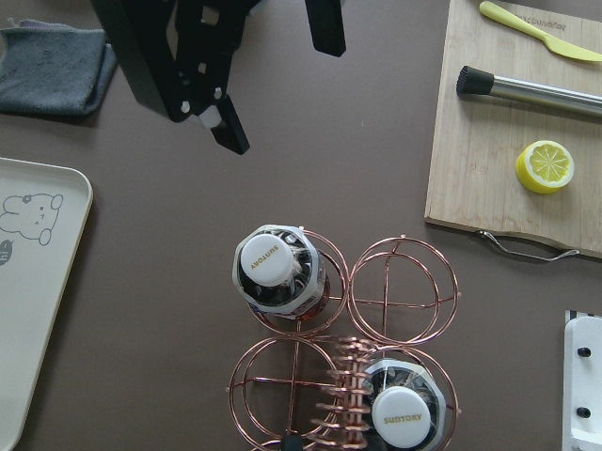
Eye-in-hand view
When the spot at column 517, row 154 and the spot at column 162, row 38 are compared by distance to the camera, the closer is the spot at column 162, row 38.
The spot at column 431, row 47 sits 0.578m from the camera.
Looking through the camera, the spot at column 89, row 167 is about 0.503m away.
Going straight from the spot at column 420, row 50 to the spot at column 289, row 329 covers 0.398m.
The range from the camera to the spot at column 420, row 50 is 0.576m.
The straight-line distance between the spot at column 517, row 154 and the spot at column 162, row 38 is 0.462m.
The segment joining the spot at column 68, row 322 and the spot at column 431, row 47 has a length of 0.548m.
